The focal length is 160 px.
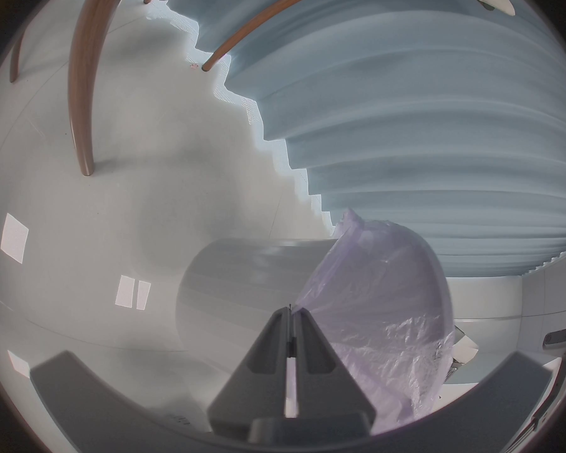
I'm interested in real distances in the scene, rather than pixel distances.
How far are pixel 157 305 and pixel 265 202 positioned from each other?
0.467 m

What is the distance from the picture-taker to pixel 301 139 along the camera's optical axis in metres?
0.603

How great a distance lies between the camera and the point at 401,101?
28.3 centimetres

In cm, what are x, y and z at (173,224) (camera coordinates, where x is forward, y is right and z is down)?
(33.9, -25.5, -0.5)

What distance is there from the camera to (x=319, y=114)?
0.412 m

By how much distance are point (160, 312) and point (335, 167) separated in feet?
2.695

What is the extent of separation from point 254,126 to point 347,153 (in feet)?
1.156

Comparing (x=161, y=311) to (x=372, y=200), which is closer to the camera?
(x=161, y=311)

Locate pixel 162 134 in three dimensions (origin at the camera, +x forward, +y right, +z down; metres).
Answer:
(0.293, -0.283, -0.213)

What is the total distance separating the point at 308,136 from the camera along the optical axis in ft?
1.913

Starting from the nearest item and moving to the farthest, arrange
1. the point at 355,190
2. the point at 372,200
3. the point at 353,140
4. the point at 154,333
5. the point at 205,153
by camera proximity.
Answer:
1. the point at 154,333
2. the point at 205,153
3. the point at 353,140
4. the point at 355,190
5. the point at 372,200

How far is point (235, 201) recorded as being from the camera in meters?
0.493

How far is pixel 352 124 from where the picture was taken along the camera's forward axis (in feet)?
1.579

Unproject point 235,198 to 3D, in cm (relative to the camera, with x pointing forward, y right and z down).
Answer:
(49.3, -14.7, -8.7)

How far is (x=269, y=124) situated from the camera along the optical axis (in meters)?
0.514

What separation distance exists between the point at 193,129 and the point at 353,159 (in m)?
0.515

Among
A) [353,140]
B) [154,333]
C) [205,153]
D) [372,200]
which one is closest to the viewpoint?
[154,333]

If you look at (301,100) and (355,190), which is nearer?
(301,100)

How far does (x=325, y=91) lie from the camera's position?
0.377 meters

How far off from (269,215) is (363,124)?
47.6 centimetres

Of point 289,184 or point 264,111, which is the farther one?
point 289,184

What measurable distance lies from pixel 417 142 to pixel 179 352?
36.34 inches

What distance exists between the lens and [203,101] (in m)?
0.364
